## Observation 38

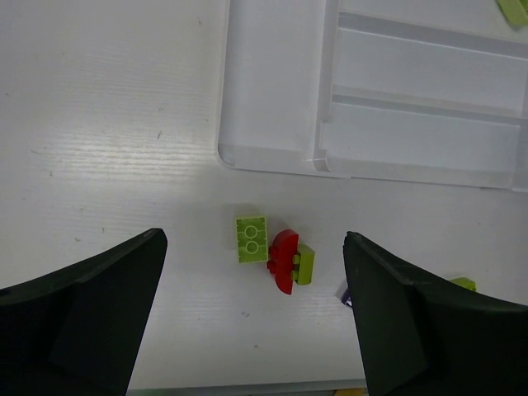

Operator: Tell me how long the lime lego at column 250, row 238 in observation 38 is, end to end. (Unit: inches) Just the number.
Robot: 2
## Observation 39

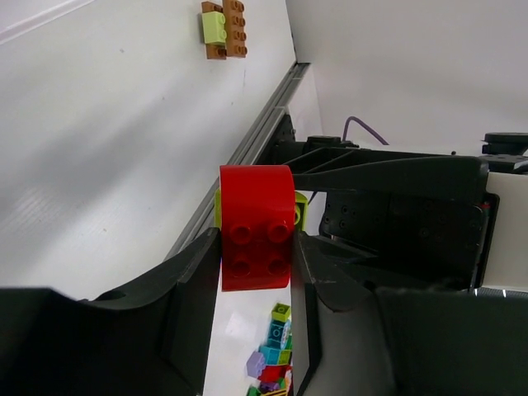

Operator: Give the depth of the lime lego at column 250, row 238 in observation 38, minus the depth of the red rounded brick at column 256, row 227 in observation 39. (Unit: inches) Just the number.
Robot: 8
